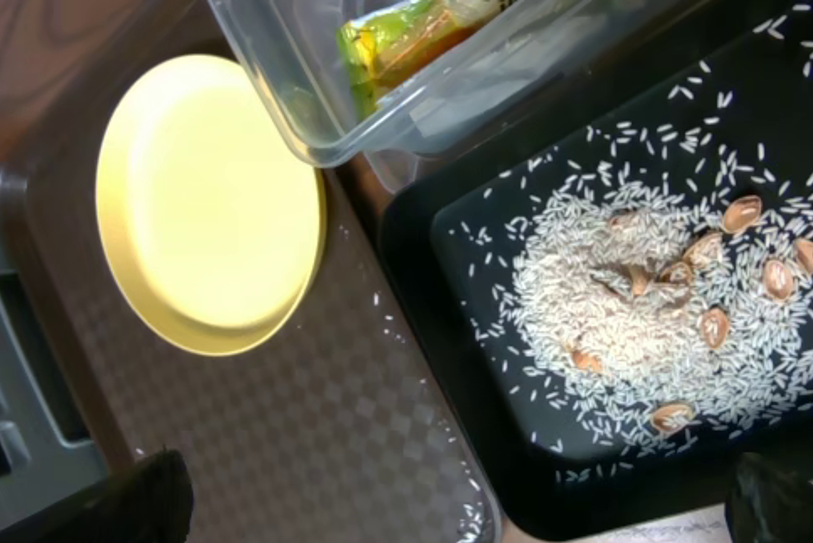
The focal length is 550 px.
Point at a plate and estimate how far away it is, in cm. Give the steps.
Pixel: (209, 195)
Endpoints: (122, 98), (283, 323)
Apparent size = sqrt((283 - 122)^2 + (323 - 98)^2) = 277 px
Actual size ≈ 18.3 cm
Distance = focal length * actual size / apparent size = 550 * 18.3 / 277 = 36.3 cm
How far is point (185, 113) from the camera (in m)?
0.354
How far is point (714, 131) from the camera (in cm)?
24.2
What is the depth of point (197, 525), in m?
0.412
